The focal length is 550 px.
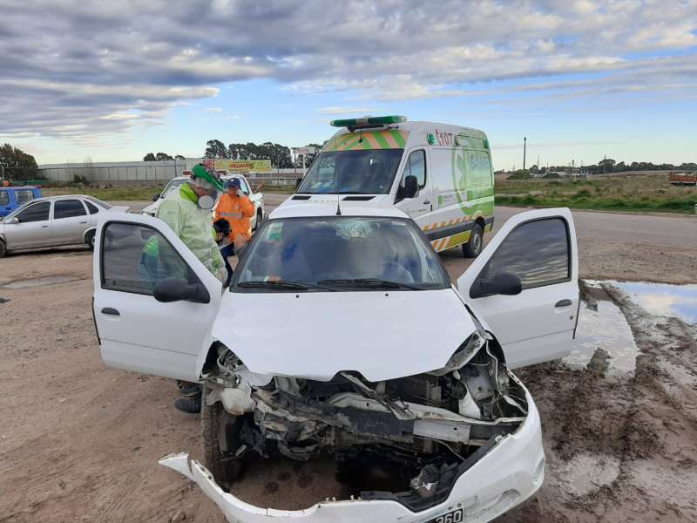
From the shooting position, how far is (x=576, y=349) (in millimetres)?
5812

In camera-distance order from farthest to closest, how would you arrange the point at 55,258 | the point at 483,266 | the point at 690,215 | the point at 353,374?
1. the point at 690,215
2. the point at 55,258
3. the point at 483,266
4. the point at 353,374

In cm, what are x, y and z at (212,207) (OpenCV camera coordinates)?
(-126, -50, 504)

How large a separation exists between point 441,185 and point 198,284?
258 inches

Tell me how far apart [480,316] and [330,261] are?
1109 millimetres

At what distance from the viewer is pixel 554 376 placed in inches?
202

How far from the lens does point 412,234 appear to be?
4.36 meters

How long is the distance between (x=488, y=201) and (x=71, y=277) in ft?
29.0

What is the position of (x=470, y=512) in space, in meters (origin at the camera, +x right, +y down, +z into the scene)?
(0.56, 1.14, 2.49)

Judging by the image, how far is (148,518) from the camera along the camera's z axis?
10.2 feet

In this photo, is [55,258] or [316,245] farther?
[55,258]

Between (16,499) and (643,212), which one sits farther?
(643,212)

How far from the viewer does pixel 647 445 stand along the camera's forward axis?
12.5 feet

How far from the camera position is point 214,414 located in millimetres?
3178

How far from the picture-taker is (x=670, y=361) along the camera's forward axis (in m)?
5.40

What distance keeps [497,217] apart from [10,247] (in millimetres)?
16009

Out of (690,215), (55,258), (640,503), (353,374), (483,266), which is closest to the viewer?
(353,374)

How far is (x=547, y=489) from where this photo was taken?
3.34 meters

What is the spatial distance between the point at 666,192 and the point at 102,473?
38651 mm

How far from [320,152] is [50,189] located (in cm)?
6411

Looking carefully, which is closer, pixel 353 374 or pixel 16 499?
pixel 353 374

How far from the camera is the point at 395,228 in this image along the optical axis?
4348 millimetres

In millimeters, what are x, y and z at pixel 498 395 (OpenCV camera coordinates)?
(809, 720, 2943)
